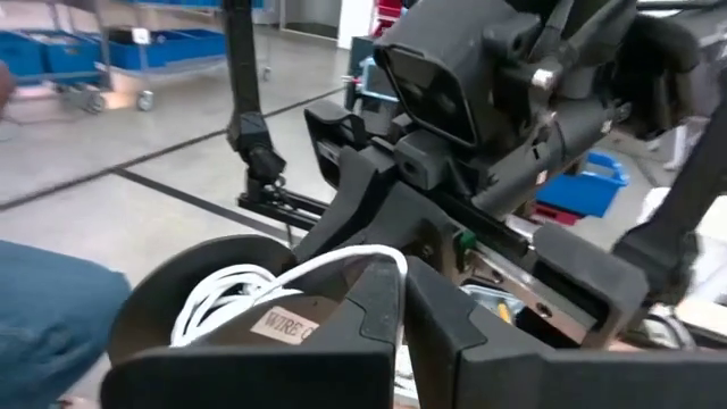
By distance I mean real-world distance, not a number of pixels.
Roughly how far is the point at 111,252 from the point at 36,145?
1.298 metres

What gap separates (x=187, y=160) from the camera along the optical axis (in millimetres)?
2359

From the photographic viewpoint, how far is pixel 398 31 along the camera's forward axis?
0.137 meters

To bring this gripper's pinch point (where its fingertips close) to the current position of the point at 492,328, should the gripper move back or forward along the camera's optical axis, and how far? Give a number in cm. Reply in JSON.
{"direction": "back", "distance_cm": 4.5}

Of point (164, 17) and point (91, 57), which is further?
point (164, 17)

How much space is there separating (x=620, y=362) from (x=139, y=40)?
366.7 cm

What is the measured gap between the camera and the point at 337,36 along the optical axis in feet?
18.631

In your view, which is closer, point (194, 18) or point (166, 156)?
point (166, 156)

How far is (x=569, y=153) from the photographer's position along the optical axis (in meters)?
0.185

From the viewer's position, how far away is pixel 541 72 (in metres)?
0.121

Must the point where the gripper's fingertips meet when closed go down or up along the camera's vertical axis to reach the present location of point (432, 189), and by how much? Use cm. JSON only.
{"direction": "up", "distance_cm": 2.6}

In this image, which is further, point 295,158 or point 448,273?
point 295,158

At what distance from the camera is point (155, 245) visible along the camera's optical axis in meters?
1.631

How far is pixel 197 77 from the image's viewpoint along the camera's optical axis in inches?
157.32

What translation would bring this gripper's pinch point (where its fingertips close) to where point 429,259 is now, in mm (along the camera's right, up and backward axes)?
(15, -2, -35)

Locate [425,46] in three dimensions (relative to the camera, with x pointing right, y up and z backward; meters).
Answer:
(0.021, 0.055, -0.126)

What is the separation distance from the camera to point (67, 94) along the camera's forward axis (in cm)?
275.1

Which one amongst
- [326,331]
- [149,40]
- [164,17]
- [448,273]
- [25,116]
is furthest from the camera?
[164,17]

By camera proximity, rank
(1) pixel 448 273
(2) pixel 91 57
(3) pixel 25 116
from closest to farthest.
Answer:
(1) pixel 448 273
(3) pixel 25 116
(2) pixel 91 57

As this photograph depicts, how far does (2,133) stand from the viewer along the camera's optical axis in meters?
2.283

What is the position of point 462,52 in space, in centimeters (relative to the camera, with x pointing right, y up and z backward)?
(3.2, 5.0, -11.9)

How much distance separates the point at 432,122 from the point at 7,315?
2.044 ft

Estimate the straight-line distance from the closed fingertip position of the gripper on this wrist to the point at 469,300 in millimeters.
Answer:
36

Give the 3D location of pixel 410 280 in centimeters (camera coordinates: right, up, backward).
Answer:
(1.1, -1.8, -8.8)

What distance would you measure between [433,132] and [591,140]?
0.098 meters

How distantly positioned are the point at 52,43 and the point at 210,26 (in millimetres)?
1810

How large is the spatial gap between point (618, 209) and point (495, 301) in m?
2.545
